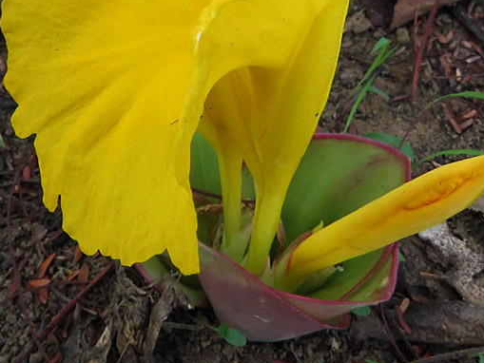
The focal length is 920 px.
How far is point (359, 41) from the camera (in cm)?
27.0
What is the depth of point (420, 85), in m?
0.259
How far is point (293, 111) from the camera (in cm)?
17.0
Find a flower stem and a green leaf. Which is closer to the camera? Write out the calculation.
Flower stem: at (230, 193), depth ≈ 19.0 cm
Green leaf: at (468, 96), depth ≈ 24.8 cm
Compare the depths: 19.0 < 24.8
Closer to the camera: flower stem
